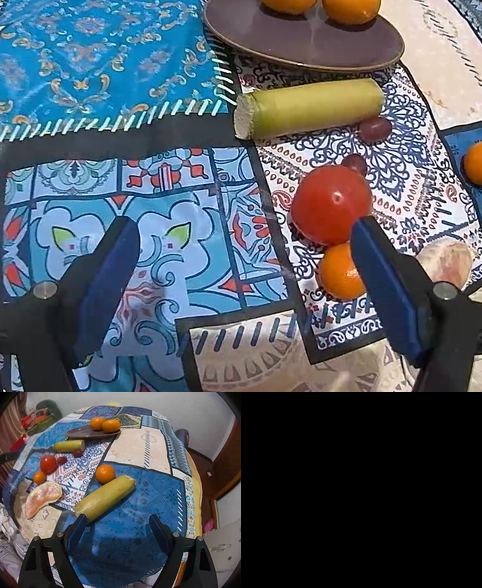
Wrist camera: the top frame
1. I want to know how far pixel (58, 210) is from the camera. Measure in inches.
approximately 8.0in
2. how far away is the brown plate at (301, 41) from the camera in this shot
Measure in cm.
approximately 29.4cm
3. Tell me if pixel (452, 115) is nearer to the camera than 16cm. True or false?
false
